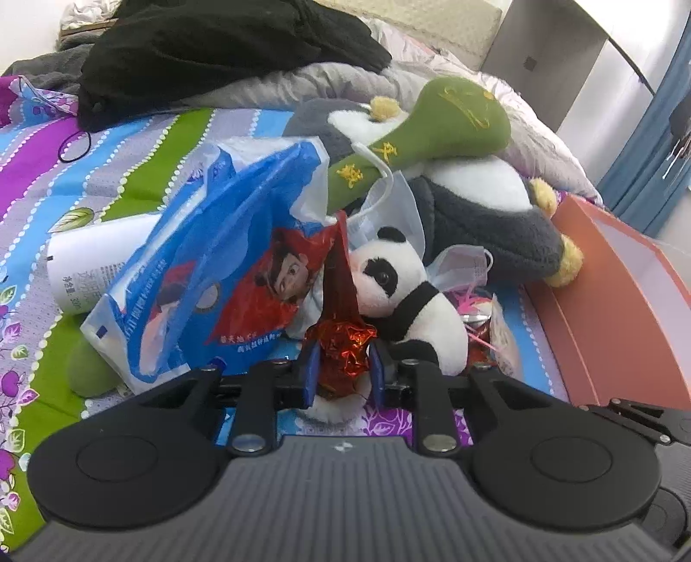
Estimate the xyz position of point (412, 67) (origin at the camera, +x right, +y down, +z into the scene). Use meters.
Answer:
(0.173, -0.520, 0.694)

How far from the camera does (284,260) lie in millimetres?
176

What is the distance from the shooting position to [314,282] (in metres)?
0.191

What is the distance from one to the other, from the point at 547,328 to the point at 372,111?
29.2cm

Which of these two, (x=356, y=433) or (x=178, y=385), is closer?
(x=178, y=385)

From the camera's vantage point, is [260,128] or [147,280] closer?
[147,280]

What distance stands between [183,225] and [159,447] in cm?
8.6

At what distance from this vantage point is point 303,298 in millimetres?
191

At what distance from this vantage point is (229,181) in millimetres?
126

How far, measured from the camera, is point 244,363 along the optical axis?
172mm

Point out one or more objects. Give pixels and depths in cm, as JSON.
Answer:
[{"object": "white cylindrical tube", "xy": [82, 268], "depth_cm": 15.4}, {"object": "crinkly red foil wrapper", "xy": [340, 350], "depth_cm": 15.8}]

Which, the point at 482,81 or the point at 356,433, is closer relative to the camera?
the point at 356,433

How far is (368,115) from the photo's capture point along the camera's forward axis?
27.9 cm

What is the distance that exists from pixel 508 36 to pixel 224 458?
226.1 cm

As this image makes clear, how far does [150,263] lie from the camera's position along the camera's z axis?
4.25 inches

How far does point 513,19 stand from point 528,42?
19.8 centimetres

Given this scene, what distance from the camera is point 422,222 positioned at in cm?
26.2

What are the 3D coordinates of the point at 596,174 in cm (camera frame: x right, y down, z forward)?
(183.7, -71.1, 175.2)
